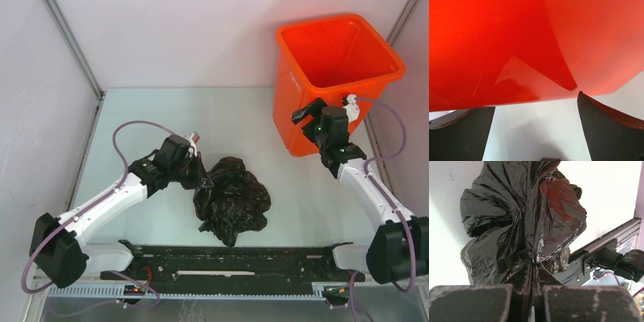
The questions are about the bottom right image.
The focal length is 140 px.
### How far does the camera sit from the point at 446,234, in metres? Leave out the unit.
0.223

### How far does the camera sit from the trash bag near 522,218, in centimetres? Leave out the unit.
13.7

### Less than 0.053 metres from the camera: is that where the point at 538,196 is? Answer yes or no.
no

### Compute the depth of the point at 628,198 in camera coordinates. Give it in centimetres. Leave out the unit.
54.0

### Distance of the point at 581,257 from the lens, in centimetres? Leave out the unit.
45.3

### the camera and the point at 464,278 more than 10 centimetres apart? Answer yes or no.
yes

